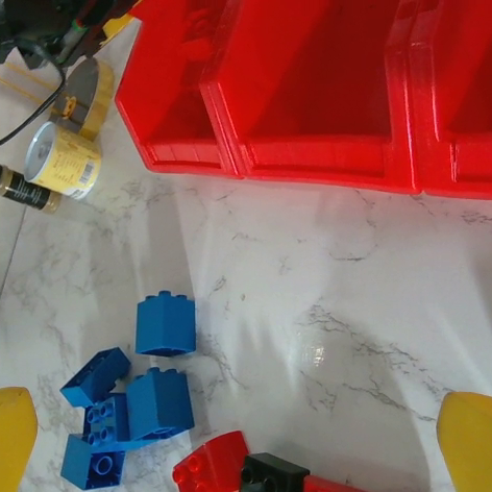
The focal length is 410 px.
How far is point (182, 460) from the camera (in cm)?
25.8
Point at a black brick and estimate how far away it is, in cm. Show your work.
Location: (272, 482)
Endpoints: (241, 476), (305, 476)
Size in pixels = 305 - 241 = 64 px
Actual size: about 3.4 cm
Depth = focal length * actual size / size in pixels = 410 * 3.4 / 64 = 21.8 cm
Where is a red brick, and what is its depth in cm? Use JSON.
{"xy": [212, 469], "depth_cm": 23.8}
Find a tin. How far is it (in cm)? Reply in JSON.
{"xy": [66, 156], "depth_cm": 46.4}
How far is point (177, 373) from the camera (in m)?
0.297
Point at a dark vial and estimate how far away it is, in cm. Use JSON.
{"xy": [5, 179], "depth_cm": 50.3}
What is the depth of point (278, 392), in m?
0.246
